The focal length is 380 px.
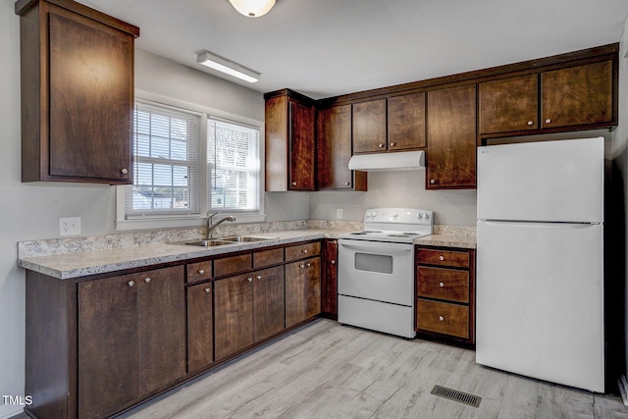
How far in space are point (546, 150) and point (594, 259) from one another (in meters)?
0.76

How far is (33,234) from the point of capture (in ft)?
7.41

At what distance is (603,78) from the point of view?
2.76 meters

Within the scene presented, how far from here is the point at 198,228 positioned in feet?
10.7

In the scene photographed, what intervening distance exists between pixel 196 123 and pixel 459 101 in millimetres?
2331

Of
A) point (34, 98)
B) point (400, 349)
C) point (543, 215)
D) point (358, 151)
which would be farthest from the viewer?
point (358, 151)

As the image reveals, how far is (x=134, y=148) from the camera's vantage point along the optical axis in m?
2.82

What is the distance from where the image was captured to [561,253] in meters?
2.46

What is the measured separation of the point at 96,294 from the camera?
1.97 meters

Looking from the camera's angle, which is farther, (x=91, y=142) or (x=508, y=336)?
(x=508, y=336)

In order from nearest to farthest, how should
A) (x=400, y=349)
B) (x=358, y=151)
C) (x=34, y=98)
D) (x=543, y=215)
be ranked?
(x=34, y=98) → (x=543, y=215) → (x=400, y=349) → (x=358, y=151)

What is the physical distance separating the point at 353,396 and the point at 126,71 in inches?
99.7

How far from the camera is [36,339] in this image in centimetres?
211

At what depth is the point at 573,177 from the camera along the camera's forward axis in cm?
244

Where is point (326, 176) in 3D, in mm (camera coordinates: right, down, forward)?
(136, -371, 4180)

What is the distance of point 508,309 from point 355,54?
218cm

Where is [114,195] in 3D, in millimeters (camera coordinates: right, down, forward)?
(-1412, -97, 2660)

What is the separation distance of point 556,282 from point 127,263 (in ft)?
8.75

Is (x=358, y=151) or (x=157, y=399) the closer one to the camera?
(x=157, y=399)

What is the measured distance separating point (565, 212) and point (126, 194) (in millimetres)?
3040

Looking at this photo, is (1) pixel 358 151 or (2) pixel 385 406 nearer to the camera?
(2) pixel 385 406

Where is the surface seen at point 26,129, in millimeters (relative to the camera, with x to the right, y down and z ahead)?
(-1661, -464, 2170)

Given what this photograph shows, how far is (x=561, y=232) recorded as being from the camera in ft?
8.08
